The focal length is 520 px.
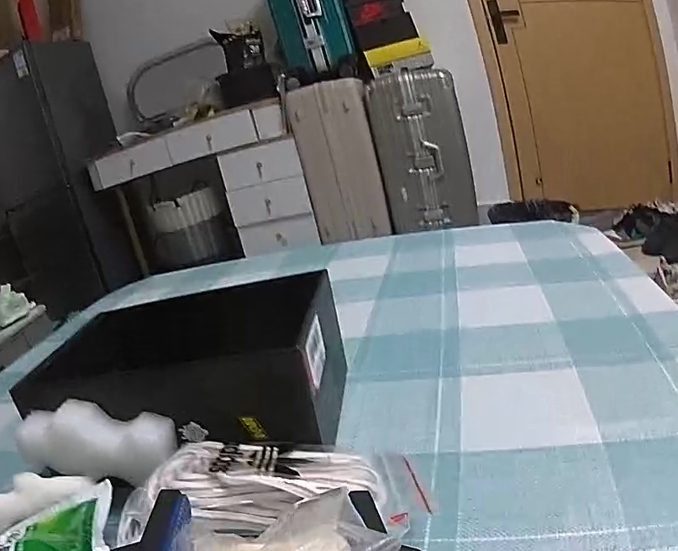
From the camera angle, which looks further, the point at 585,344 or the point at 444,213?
the point at 444,213

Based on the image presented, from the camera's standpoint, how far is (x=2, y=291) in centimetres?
112.2

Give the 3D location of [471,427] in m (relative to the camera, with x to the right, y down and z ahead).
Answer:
(0.074, 0.079, 0.265)

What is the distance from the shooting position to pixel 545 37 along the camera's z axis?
210.9 centimetres

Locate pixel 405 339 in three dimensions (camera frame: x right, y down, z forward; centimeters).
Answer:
(5.0, 4.7, 38.7)

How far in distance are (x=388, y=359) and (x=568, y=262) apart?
245mm

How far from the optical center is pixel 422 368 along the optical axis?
13.31 inches

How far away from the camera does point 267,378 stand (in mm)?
229

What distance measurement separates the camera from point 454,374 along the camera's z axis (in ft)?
1.063

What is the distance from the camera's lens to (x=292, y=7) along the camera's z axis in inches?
73.14

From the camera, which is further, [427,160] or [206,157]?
[206,157]

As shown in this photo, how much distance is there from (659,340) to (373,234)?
5.918 feet

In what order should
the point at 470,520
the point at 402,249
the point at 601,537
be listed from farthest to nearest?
the point at 402,249 → the point at 470,520 → the point at 601,537

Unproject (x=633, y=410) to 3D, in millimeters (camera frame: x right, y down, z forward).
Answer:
(167, 65, 247)

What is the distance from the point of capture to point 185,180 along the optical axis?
249.7cm

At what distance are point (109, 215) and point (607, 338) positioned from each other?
8.077ft

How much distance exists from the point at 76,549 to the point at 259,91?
2090mm

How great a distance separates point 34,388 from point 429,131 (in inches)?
72.15

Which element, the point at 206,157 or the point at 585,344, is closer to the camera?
the point at 585,344

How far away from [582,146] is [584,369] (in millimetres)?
2322

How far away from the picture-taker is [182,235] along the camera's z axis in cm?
220.7

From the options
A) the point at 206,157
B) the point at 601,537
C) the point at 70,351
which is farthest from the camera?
the point at 206,157

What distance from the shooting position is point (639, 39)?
199.7cm
